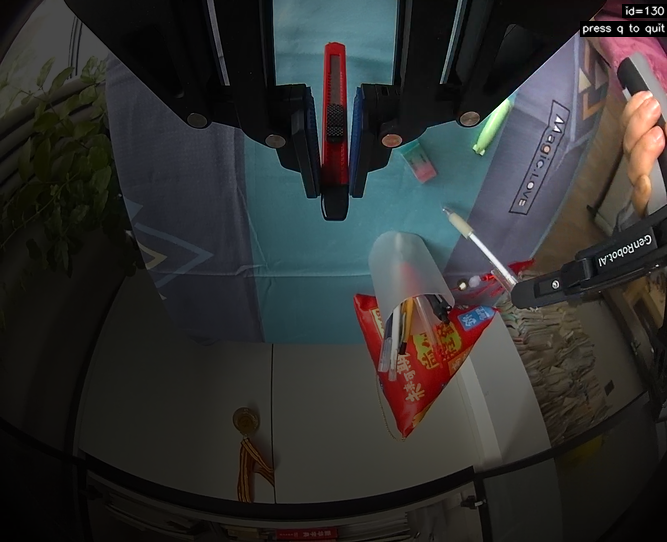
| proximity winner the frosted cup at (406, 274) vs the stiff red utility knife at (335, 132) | stiff red utility knife |
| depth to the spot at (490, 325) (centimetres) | 73.2 |
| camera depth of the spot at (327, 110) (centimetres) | 10.6 |
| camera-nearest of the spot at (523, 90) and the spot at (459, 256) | spot at (523, 90) |
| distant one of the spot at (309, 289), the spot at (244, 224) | spot at (309, 289) |
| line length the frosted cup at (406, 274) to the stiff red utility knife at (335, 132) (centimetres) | 16.3 |
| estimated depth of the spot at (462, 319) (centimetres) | 31.0 |
